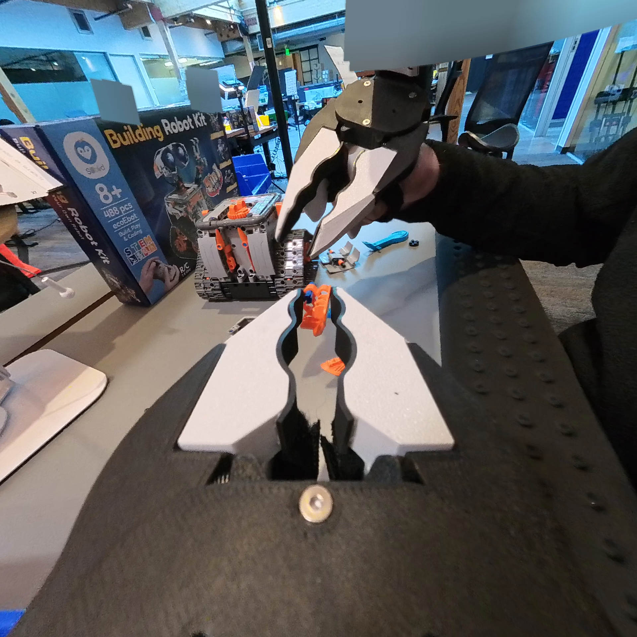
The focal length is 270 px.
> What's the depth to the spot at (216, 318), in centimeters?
Close to 36.1 cm.
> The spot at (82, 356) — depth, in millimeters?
335 mm from the camera.
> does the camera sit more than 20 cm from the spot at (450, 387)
no
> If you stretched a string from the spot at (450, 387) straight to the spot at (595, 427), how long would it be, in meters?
Estimated: 0.185 m.
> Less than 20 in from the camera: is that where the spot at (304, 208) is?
yes
